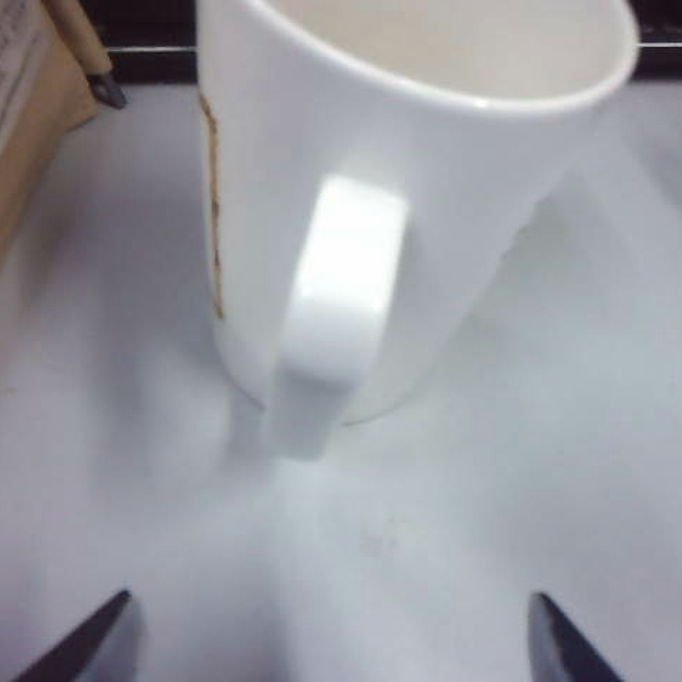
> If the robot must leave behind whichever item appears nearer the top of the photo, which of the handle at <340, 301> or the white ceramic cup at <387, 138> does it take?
the handle
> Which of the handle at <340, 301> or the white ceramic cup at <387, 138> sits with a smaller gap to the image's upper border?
the white ceramic cup
